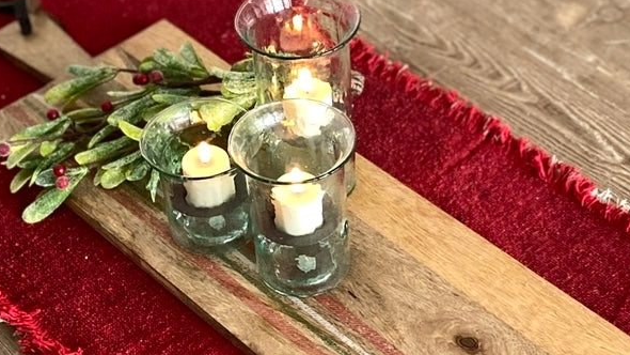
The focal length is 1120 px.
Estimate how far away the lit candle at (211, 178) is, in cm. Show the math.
Edge pixels: (205, 141), (205, 208)
Actual size: about 6.3 cm
Size in the image = 208 - 141 = 67 px
Distance from the camera = focal length * actual size / size in the image = 1120 * 6.3 / 67 = 105.3 cm
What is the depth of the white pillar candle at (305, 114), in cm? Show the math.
Edge pixels: (307, 68), (308, 138)
Actual size: about 6.4 cm
Size in the image = sqrt((308 - 307)^2 + (138 - 68)^2) = 70 px
Distance from the camera = focal length * actual size / size in the image = 1120 * 6.4 / 70 = 102.4 cm
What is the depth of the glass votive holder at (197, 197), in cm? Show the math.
Edge pixels: (182, 100), (210, 249)
Actual size: about 14.8 cm
Size in the image = sqrt((210 - 182)^2 + (249 - 100)^2) = 152 px
Distance from the camera = focal length * actual size / size in the image = 1120 * 14.8 / 152 = 109.1 cm
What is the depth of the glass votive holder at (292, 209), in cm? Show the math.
Edge pixels: (291, 99), (291, 294)
Actual size: about 17.9 cm
Size in the image = 294 - 99 = 195 px
Distance from the camera = focal length * actual size / size in the image = 1120 * 17.9 / 195 = 102.8 cm
